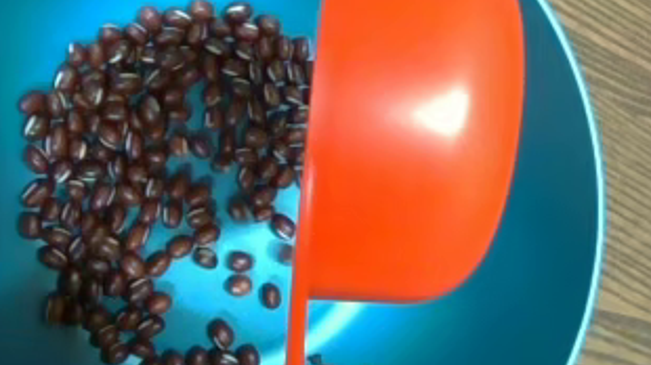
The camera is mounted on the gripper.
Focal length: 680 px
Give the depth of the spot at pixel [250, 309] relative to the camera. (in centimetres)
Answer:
Approx. 20.3 cm
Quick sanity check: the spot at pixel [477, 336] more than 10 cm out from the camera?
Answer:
Yes
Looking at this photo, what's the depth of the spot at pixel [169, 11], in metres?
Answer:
Approx. 0.190 m
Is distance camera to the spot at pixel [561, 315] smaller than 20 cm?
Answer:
Yes
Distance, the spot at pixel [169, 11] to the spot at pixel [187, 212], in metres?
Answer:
Approx. 0.057 m
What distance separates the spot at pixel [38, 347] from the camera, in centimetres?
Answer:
Approx. 17.4 cm
